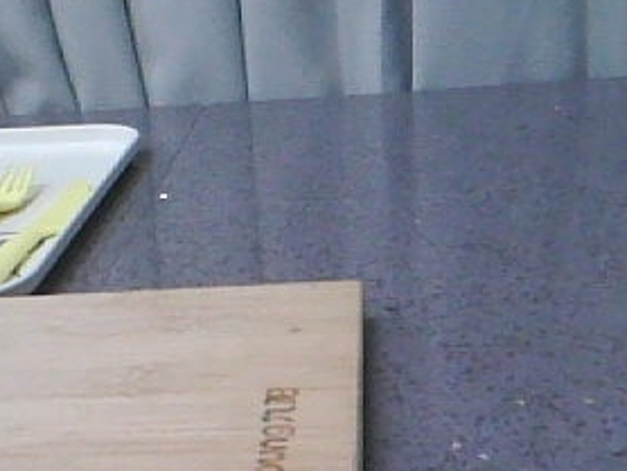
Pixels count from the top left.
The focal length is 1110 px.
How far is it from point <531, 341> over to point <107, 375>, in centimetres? 15.0
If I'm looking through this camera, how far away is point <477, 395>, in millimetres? 361
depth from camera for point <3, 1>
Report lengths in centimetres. 75.5
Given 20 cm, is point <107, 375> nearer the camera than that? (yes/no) No
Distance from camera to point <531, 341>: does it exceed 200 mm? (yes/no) Yes
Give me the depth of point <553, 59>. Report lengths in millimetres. 758
